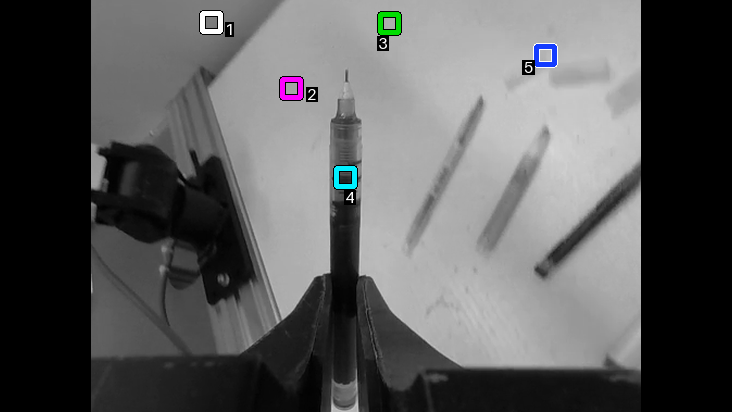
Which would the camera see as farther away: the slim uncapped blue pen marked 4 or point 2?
point 2
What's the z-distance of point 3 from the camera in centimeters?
46.4 centimetres
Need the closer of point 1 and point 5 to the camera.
point 5
